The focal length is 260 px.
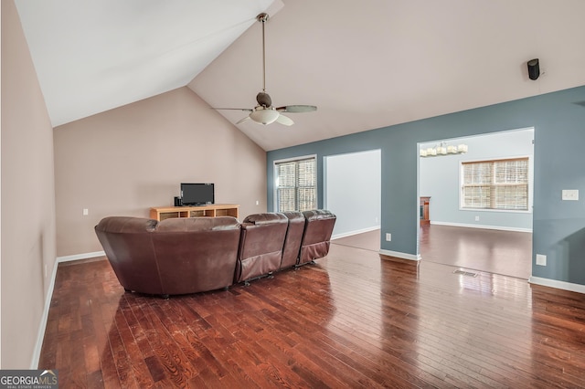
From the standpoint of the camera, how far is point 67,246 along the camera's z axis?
468 cm

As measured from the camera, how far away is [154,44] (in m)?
2.86

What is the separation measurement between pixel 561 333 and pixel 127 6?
436 centimetres

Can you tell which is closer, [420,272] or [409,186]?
[420,272]

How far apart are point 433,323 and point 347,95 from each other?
3566 millimetres

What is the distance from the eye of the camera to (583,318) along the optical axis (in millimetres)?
2508

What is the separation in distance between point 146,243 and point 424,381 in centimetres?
267

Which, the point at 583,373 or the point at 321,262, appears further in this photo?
the point at 321,262

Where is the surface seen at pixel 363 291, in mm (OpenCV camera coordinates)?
(861, 1182, 3215)

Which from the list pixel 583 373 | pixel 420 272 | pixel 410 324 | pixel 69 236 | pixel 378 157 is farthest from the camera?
pixel 378 157

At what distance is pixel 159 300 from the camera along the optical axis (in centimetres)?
299

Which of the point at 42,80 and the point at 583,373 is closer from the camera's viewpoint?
the point at 583,373

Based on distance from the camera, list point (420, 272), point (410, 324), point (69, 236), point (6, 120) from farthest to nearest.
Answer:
point (69, 236) → point (420, 272) → point (410, 324) → point (6, 120)

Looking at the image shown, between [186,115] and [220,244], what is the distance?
4.22 meters

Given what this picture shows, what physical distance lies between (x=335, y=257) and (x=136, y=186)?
4214 millimetres

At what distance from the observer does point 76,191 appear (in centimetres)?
475

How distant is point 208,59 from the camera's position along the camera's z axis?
4.54 m

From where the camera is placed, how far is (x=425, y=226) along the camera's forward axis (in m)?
8.25

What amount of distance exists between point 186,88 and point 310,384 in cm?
629

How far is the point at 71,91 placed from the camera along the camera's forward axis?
10.2 ft

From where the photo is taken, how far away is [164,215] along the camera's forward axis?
559 cm

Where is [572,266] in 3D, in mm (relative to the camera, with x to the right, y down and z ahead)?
(3356, 859, 3170)

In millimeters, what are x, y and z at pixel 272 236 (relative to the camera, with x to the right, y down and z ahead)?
(-257, 556, 3459)
